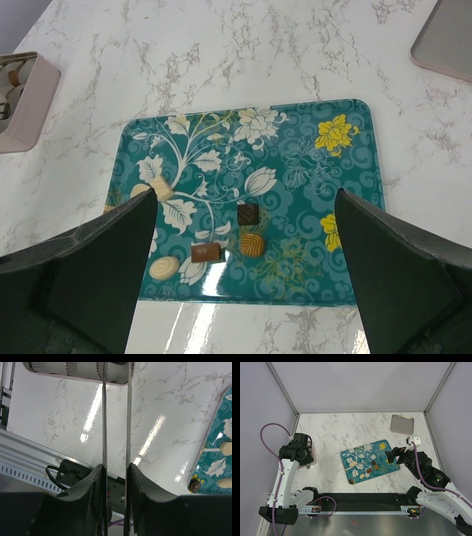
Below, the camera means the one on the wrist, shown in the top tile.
Q1. so is the brown bar at column 205, row 252 left of the tool tip or what
Answer yes or no.
A1. Yes.

Q2. gap between jaw tips and the dark square at column 246, row 214? No need to be exact.
A2. ~27 centimetres.

Q3. Please estimate how far the brown bar at column 205, row 252 lies ahead of the gripper tips along its pointing axis. No need to be exact.
A3. ~9 centimetres.

Q4. How far must you still advance to be level with the caramel round at column 252, row 245? No need to be exact.
A4. ~9 centimetres.

